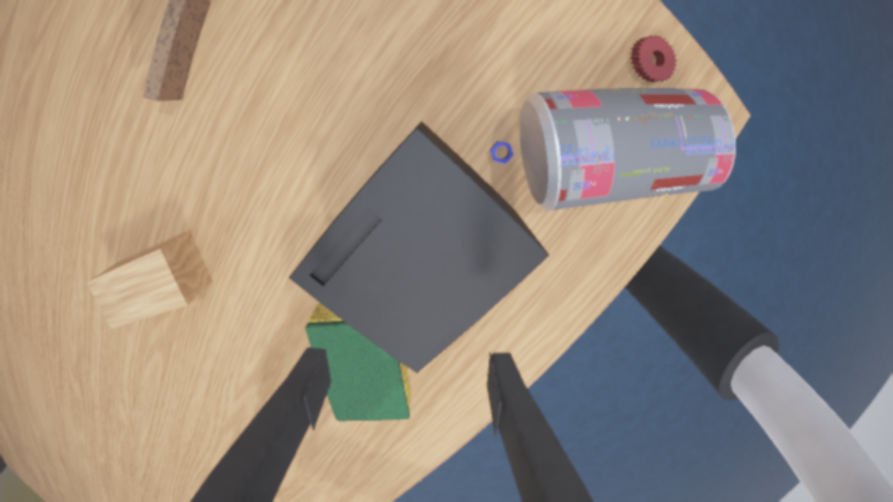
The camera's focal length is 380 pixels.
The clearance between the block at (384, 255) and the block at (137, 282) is 10.9 cm.
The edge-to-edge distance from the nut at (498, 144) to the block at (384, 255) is 1.3 cm.
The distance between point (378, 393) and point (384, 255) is 13.7 cm.
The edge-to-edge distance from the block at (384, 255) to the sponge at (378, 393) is 1.0 cm.
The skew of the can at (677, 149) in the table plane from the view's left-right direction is 8 degrees.
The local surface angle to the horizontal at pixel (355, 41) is 0 degrees.
